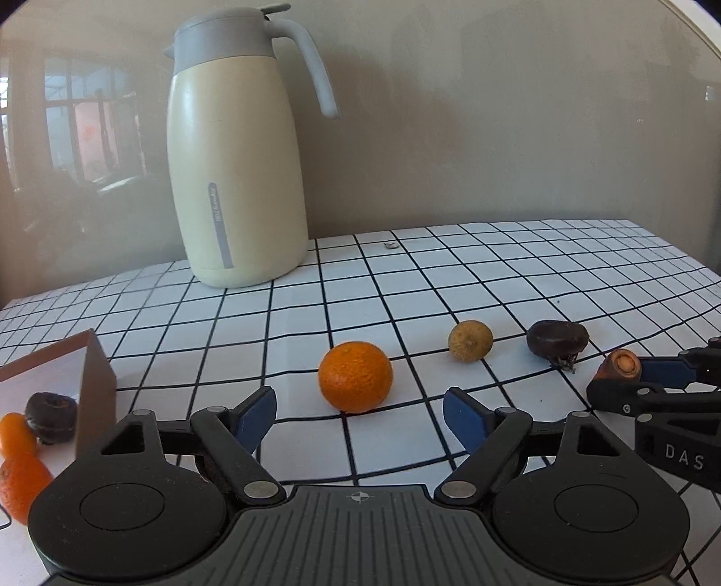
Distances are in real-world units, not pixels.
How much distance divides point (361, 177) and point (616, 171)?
482 mm

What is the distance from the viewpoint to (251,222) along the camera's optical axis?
28.4 cm

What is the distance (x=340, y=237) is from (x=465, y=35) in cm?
33.7

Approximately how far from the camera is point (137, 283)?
13.56 inches

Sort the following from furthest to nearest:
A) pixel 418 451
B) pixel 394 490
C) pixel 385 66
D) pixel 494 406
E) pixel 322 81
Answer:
pixel 385 66 > pixel 322 81 > pixel 494 406 > pixel 418 451 > pixel 394 490

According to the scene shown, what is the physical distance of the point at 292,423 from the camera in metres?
0.178

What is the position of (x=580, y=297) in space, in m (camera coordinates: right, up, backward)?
(0.208, 0.013, -0.270)

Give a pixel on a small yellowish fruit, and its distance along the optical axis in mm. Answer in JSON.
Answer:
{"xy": [469, 341], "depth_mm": 200}

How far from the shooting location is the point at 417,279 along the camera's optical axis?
31.2cm

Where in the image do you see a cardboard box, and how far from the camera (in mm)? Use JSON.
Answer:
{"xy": [93, 388], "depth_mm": 152}

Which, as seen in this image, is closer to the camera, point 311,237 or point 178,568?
point 178,568

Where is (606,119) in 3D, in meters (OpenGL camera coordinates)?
(0.428, 0.334, -0.396)

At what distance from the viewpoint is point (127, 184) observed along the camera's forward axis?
35.1 centimetres

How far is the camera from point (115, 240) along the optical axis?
384 mm

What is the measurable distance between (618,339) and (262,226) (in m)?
0.324

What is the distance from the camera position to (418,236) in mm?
404

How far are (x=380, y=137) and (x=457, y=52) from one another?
168mm

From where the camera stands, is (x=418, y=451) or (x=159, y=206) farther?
(x=159, y=206)

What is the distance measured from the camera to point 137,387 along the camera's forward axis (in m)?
0.202

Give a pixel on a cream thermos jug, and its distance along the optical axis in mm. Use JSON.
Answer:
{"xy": [239, 153], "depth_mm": 253}

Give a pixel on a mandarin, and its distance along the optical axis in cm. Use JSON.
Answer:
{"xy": [355, 376], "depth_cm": 16.9}
